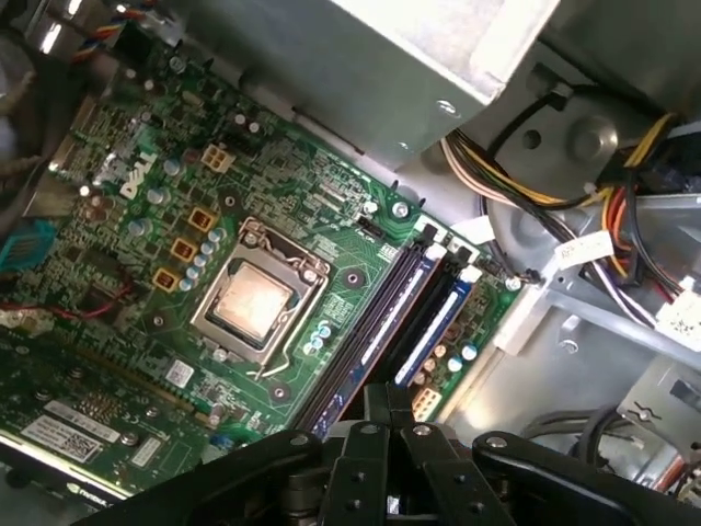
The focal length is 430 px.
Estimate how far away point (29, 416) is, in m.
0.171
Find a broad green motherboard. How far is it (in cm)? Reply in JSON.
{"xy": [191, 323], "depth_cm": 23.0}
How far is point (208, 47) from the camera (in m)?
0.211
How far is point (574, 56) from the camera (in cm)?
22.3
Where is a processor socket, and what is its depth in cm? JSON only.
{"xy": [266, 289], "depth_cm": 22.4}
